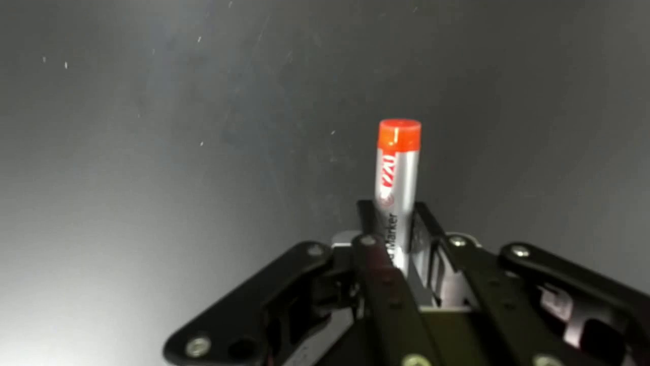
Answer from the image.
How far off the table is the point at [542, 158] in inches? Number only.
0.0
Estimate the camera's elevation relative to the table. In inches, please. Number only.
10.2
